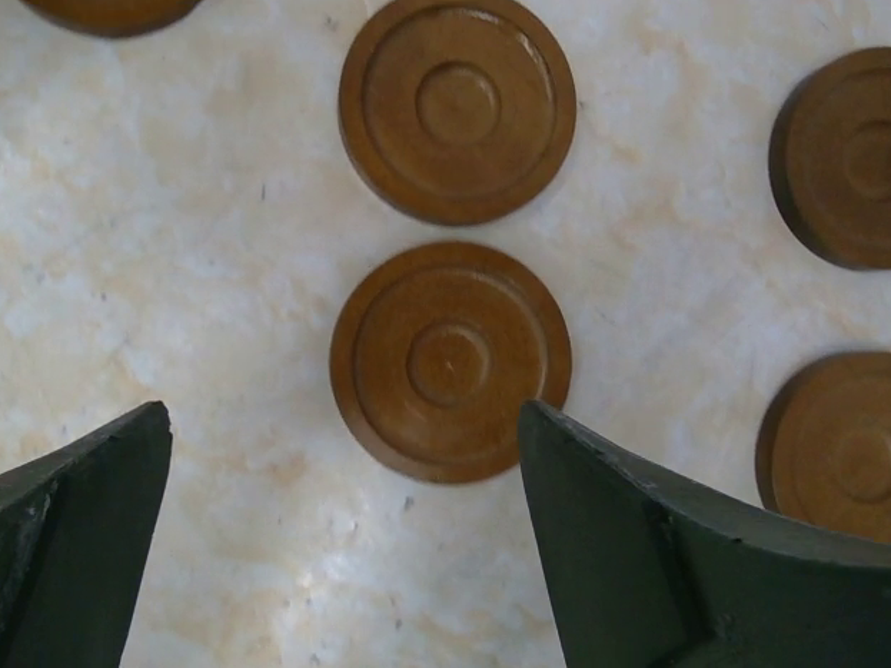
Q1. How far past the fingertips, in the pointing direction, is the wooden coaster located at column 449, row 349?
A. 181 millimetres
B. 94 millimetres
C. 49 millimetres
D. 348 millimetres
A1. B

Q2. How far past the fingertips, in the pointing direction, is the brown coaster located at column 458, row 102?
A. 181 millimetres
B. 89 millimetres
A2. A

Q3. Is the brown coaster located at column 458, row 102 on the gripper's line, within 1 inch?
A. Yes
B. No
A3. B

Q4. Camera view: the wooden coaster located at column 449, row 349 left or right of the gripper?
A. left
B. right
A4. B

